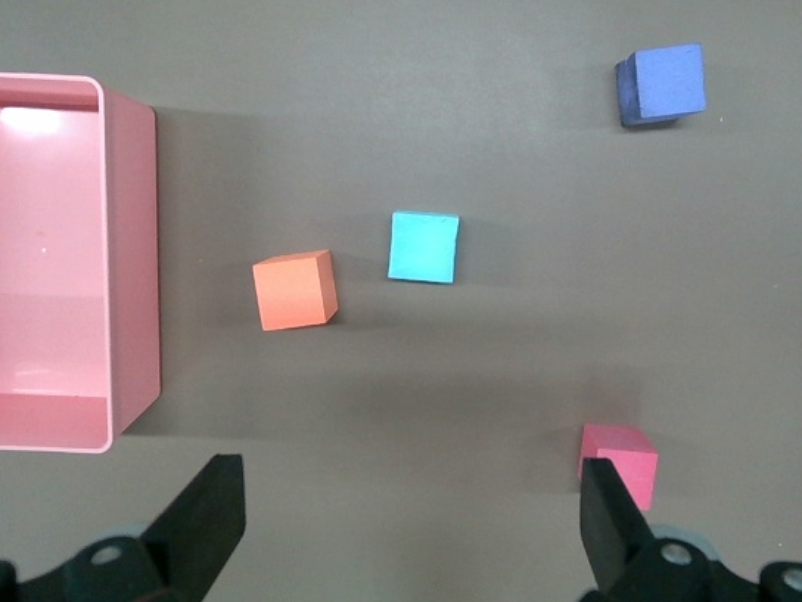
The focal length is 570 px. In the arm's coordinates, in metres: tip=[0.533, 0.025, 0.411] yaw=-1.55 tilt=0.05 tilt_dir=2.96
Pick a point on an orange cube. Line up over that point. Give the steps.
Orange cube: at (295, 291)
Where the gripper would land: (444, 267)
Error right in the image ≈ -0.135 m
Error up in the image ≈ -0.019 m
Image right, in the arm's axes = (cos(yaw), sin(yaw)) = (cos(-1.55), sin(-1.55)) = (0.021, -1.000)
Image up, in the arm's axes = (-sin(yaw), cos(yaw)) = (1.000, 0.021)
Move = error right × image right + error up × image up = -0.135 × (0.021, -1.000) + (-0.019) × (1.000, 0.021) = (-0.022, 0.135) m
New position = tip + move = (0.533, 0.025) + (-0.022, 0.135) = (0.511, 0.160) m
Distance to move = √((-0.022)² + 0.135²) = 0.137 m
Lined up before moving (within 0.02 m)? 0.137 ≥ 0.02, so no
